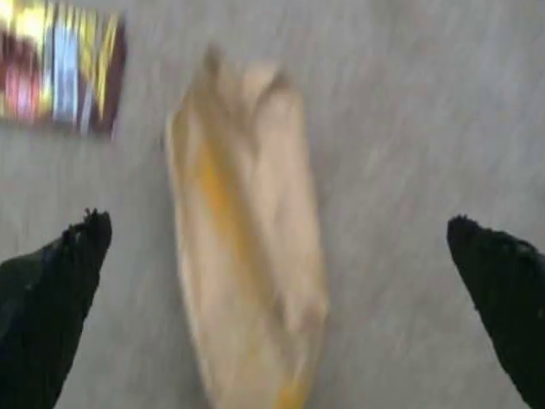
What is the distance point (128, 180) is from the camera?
27.4 centimetres

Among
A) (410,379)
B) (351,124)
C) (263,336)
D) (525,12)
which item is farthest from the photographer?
(525,12)

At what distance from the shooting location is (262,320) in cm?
22.2

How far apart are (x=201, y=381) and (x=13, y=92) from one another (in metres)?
0.189

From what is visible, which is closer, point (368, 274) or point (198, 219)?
point (198, 219)

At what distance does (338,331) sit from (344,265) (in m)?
0.035

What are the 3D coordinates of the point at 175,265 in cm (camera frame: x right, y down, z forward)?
(-6.2, 3.0, 26.3)

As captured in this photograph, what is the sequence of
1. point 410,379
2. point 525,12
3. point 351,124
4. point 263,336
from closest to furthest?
point 263,336, point 410,379, point 351,124, point 525,12

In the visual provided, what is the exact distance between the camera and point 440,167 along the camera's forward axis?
0.330 metres

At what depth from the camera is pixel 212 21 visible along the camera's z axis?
32.9cm

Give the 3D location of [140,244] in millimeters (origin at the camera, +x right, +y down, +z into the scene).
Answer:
(-84, 19, 263)

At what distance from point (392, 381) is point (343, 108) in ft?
0.508

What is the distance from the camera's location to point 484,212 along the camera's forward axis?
32.6 cm

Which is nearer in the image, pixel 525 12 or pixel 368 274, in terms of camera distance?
pixel 368 274

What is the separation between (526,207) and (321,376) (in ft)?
0.654

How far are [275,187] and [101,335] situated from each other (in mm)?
122

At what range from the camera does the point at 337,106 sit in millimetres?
328

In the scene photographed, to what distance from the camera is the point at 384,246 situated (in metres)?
0.298

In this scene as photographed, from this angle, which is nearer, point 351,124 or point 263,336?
point 263,336

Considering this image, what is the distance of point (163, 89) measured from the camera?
301 millimetres

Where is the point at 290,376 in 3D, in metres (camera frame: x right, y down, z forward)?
(0.009, 0.066, 0.211)

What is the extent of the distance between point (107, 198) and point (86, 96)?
59mm

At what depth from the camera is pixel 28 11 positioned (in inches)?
11.37
